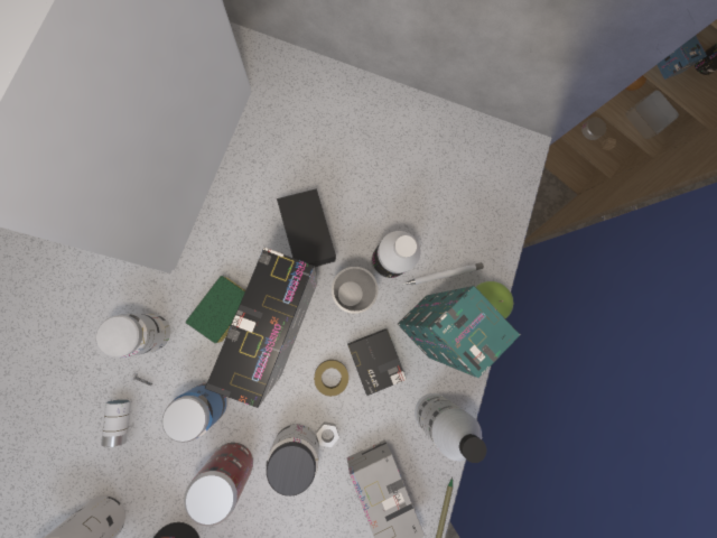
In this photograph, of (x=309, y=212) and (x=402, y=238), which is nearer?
(x=402, y=238)

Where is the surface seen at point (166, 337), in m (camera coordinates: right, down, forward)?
(-0.302, 0.108, 0.602)

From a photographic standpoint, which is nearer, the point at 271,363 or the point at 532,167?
the point at 271,363

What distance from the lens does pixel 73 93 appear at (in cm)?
31.8

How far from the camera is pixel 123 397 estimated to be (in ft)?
1.981

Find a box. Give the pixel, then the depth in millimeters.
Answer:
(263,328), 416 millimeters

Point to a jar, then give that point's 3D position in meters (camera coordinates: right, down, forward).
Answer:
(132, 334), at (-0.303, 0.088, 0.514)

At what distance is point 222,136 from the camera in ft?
2.066

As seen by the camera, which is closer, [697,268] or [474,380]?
[474,380]

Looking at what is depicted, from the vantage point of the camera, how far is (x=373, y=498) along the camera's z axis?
1.812ft

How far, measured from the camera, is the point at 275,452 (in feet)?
1.718

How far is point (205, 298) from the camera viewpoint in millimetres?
597

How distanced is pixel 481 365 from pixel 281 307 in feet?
0.775

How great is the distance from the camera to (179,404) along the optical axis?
505 millimetres

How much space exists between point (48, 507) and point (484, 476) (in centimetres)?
108.3

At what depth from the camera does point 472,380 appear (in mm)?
655

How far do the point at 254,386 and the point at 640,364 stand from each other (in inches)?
29.87

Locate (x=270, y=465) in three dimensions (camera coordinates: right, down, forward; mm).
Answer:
(-119, 267, 520)

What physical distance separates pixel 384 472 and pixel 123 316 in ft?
1.398
